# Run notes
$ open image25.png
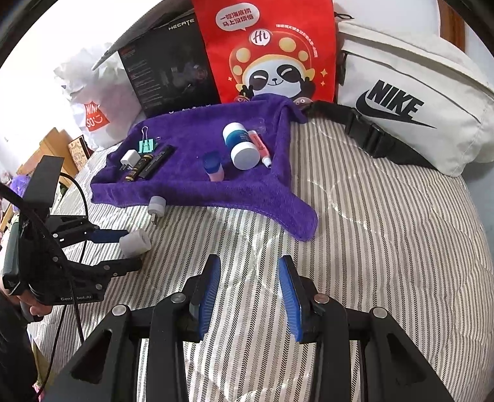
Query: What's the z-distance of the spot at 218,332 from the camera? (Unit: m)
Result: 0.147 metres
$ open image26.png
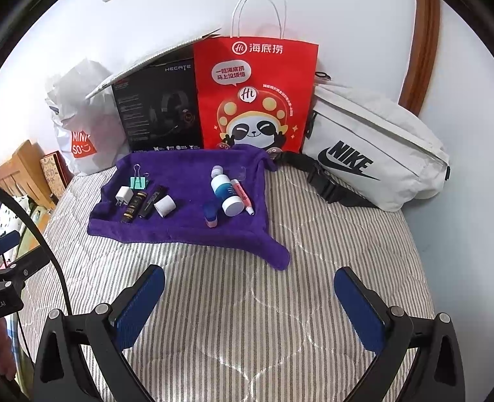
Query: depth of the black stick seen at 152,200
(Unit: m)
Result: 0.353 metres
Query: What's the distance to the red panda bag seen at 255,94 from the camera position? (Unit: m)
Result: 0.349 metres
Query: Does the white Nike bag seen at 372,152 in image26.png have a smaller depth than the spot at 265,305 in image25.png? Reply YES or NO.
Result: NO
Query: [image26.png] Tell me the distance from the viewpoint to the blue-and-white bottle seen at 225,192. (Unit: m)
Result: 0.335 metres
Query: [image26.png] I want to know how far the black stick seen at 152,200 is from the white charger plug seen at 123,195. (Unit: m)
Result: 0.068 metres
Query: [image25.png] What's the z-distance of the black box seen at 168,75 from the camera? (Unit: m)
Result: 0.338 metres
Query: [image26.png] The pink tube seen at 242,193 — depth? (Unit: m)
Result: 0.364 metres
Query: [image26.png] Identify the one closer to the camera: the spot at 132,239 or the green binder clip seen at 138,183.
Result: The spot at 132,239
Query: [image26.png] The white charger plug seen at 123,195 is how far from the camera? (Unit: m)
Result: 0.345 metres
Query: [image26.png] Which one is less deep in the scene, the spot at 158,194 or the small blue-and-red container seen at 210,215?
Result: The small blue-and-red container seen at 210,215
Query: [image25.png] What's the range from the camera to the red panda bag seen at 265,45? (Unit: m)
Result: 0.259 metres
